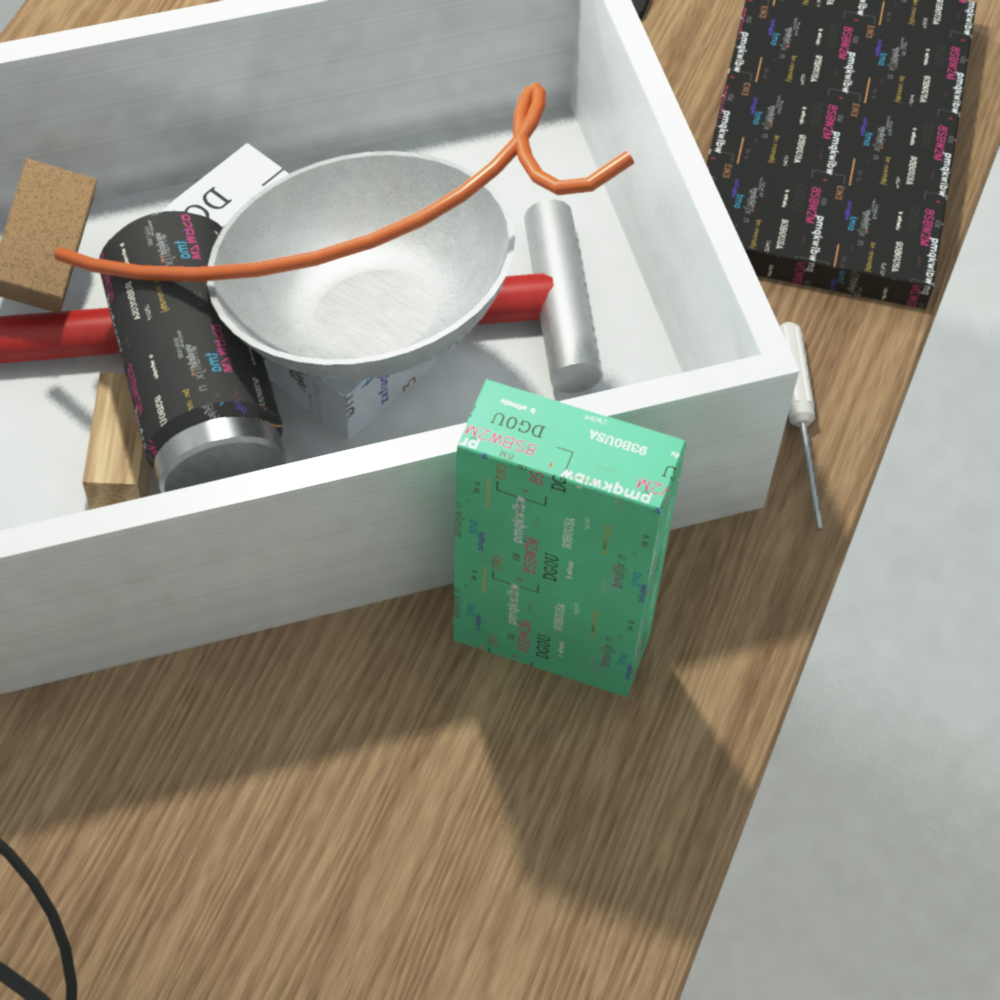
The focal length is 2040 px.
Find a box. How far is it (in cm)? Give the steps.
Pixel: (560, 535)
Opposite edges: (455, 507), (661, 570)
Span in pixels = sqrt((661 - 455)^2 + (570 - 507)^2) = 215 px
True span ≈ 9.6 cm
Distance = focal length * true span / span in pixels = 2040 * 9.6 / 215 = 91.1 cm
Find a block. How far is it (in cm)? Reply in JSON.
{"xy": [114, 448], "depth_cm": 101.3}
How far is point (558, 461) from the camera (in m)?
0.850
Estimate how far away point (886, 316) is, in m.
1.112
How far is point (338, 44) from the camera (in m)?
1.089
